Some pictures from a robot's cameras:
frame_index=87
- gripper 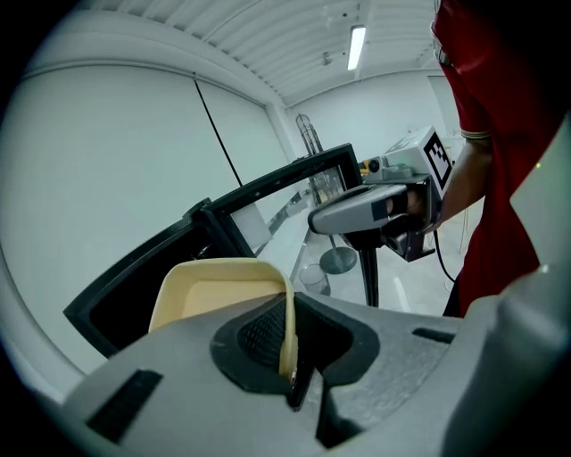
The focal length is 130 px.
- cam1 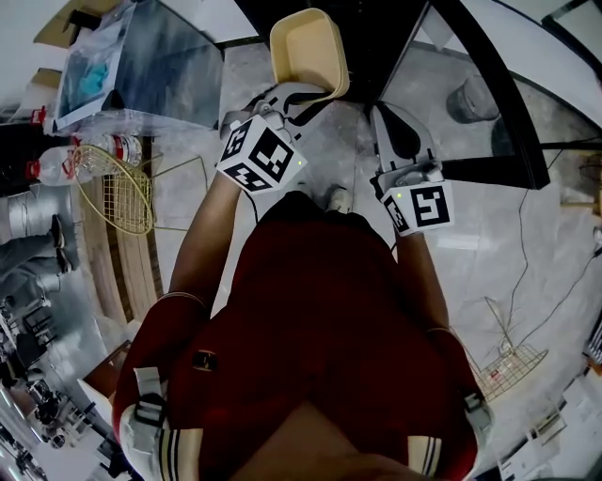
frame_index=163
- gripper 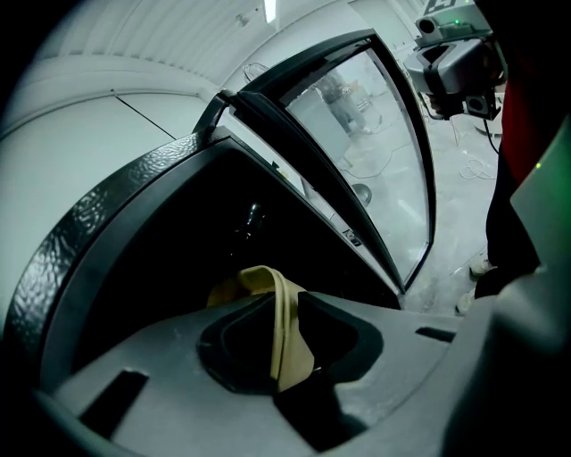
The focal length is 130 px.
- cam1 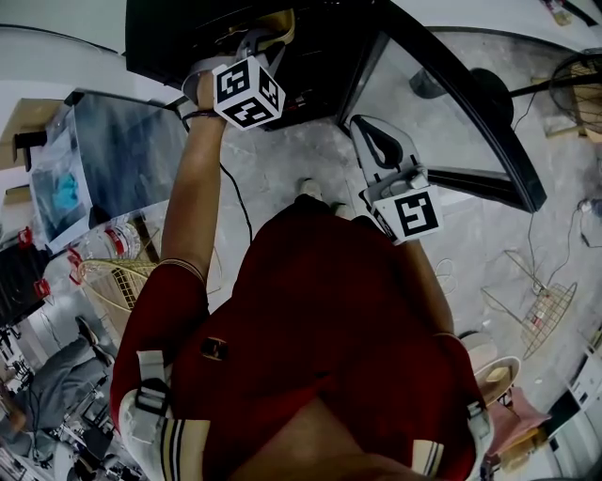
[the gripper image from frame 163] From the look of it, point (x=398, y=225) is eight hundred sixty-six millimetres from the camera.
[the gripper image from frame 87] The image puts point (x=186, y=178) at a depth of eight hundred twenty millimetres.
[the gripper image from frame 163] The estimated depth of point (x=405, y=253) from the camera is seven hundred forty-five millimetres.
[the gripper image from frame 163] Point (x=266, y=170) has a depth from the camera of one hundred forty-eight millimetres.
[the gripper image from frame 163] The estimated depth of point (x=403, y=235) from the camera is eight hundred seven millimetres.
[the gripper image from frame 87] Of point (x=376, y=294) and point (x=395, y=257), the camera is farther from point (x=395, y=257).
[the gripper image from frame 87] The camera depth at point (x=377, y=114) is two thousand four hundred fifty-three millimetres.
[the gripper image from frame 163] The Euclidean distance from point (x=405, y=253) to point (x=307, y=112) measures one thousand forty-nine millimetres.
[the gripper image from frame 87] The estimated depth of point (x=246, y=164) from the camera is one thousand four hundred eighty-five millimetres.
